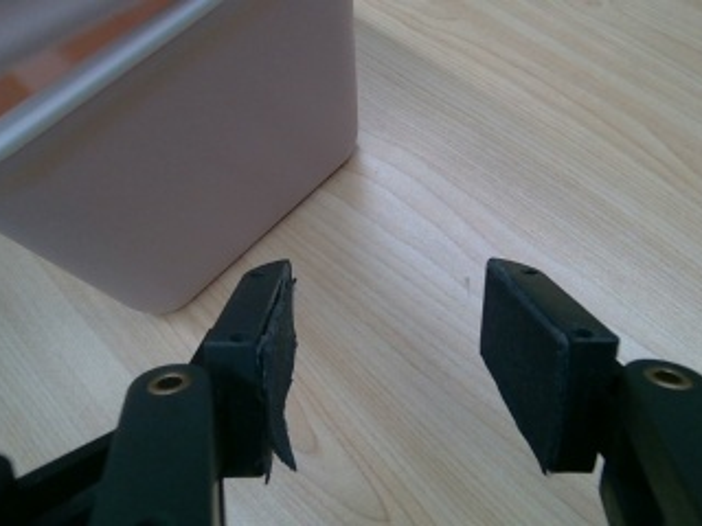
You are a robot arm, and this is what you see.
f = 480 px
Input: How much distance separates the camera from the spot at pixel (148, 312), in mm? Number only.
Output: 218
Input: I need the actual distance from the spot at pixel (176, 58) to the spot at pixel (358, 215), not the on-screen one. (Unit: mm) Number only.
Output: 127
Input: Give me the range from the camera to the spot at pixel (672, 369). (Unit: mm) Number only.
Output: 68
Input: how far is the spot at pixel (75, 321) from the spot at pixel (40, 349) in real life
(Unit: mm) Number only.
Output: 20
Input: Q: distance between the spot at pixel (148, 312) and the spot at pixel (523, 156), in mm? Number only.
Output: 203
Input: Is it the spot at pixel (176, 58) or the spot at pixel (523, 156) that's farther from the camera?
Output: spot at pixel (523, 156)
Input: Depth reading at the spot at pixel (40, 349), in mm? Number only.
Output: 228
